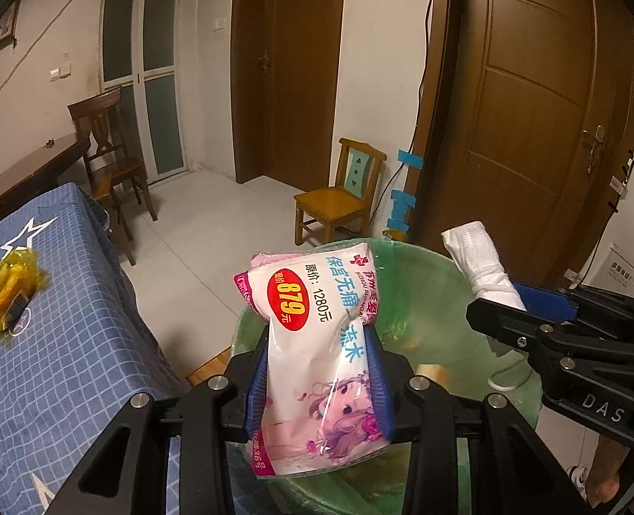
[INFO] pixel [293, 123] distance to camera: 154.9 cm
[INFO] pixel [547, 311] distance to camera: 10.7 cm
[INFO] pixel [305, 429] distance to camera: 8.5 cm
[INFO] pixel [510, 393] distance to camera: 15.2 cm
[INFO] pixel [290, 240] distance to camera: 137.3 cm
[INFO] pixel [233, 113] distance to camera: 157.5 cm
